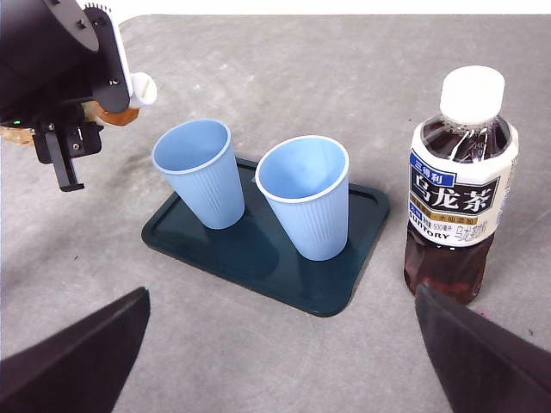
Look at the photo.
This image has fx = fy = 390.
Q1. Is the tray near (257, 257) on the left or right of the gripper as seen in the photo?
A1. left

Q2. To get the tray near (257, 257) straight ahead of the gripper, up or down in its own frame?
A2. down

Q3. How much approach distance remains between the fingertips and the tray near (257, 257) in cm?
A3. about 26.3 cm

